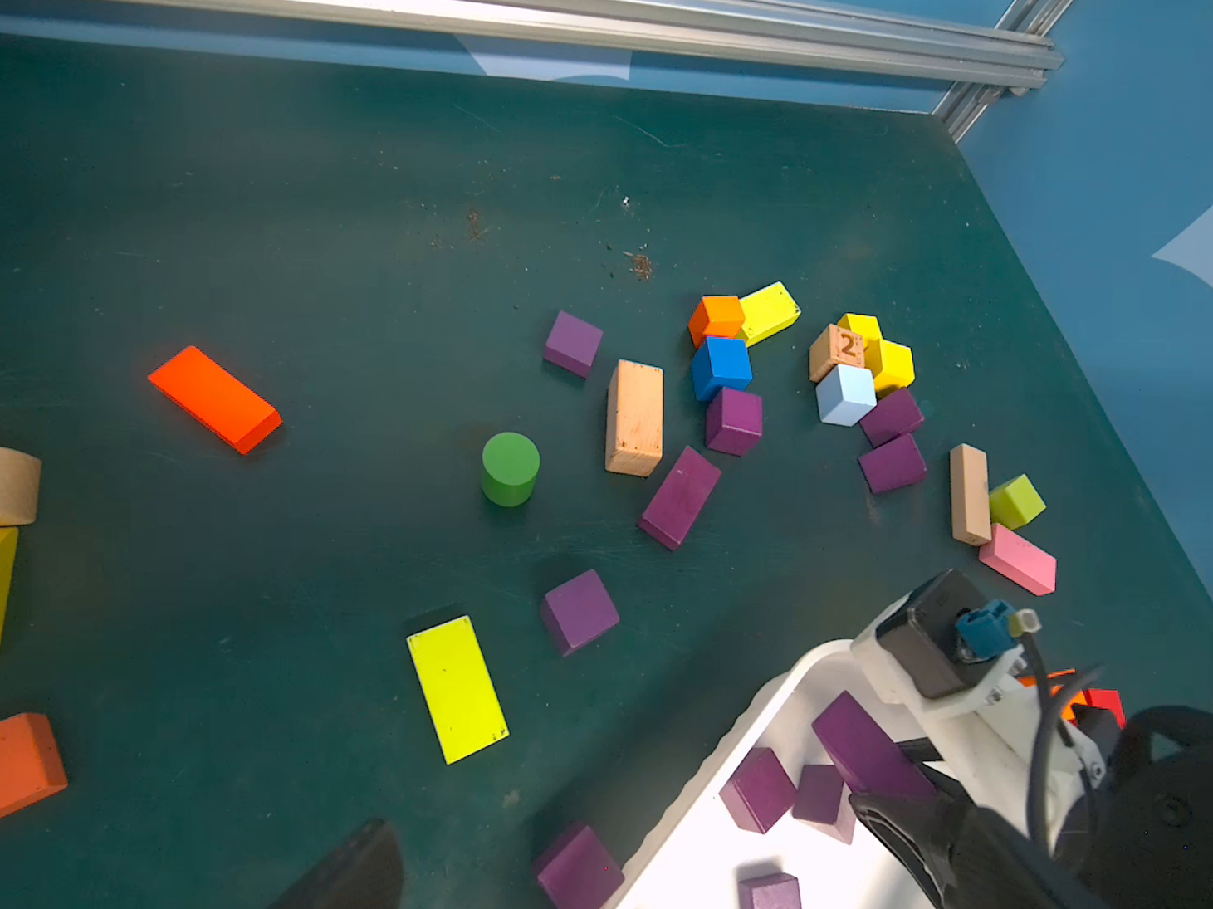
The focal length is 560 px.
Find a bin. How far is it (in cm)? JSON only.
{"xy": [850, 874], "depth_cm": 31.8}
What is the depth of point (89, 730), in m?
0.23
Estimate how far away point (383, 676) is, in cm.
27.0
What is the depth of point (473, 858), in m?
0.26
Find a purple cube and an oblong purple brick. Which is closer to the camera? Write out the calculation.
Purple cube: at (576, 874), depth ≈ 24.7 cm
Oblong purple brick: at (867, 745), depth ≈ 28.3 cm
Compare the depths: 24.7 < 28.3
Answer: purple cube
